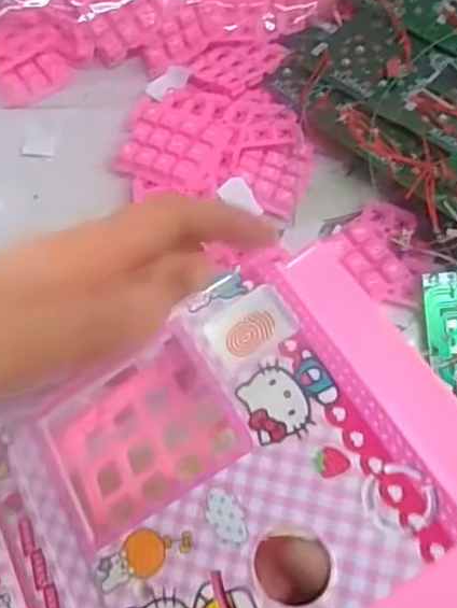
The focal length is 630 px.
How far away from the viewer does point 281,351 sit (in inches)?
7.67

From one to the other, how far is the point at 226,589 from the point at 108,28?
36.4 cm

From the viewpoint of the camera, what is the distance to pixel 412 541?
16.2 cm

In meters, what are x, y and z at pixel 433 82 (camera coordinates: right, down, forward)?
(0.126, -0.137, 0.418)

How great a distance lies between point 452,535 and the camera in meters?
0.160

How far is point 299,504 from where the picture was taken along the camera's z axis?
0.573 feet

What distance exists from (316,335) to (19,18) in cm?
33.1

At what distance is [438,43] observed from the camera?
0.427 m

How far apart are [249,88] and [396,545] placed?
32.3 centimetres

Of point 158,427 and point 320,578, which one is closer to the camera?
point 320,578

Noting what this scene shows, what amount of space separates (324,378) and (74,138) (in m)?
0.286

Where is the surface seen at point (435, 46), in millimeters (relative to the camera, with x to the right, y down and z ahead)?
(130, -162, 427)

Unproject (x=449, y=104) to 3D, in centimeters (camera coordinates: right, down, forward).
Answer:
(13.3, -12.0, 40.8)

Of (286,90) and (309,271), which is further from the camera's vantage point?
(286,90)

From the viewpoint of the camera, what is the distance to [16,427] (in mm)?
211

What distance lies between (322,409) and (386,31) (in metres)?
0.342

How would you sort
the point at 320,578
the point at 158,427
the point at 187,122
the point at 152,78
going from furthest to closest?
the point at 152,78 → the point at 187,122 → the point at 158,427 → the point at 320,578

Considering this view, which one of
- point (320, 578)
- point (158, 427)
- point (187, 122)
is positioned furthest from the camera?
point (187, 122)

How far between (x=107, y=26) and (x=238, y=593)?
367 millimetres

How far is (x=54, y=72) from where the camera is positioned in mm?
424

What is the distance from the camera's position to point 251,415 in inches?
7.43

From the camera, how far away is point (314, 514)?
172 mm

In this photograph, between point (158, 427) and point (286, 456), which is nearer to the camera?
point (286, 456)
